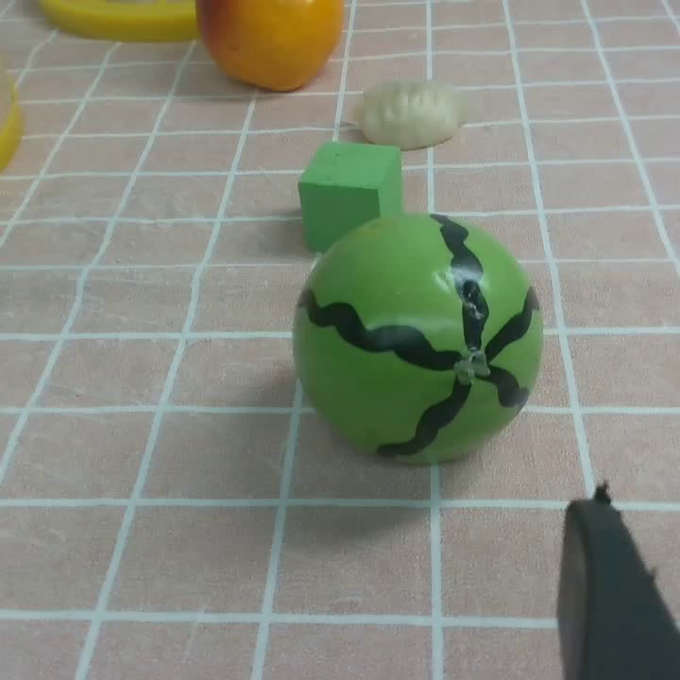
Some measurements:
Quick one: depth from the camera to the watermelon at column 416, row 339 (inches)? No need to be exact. 9 inches
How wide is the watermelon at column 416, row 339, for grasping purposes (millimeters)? 72 millimeters
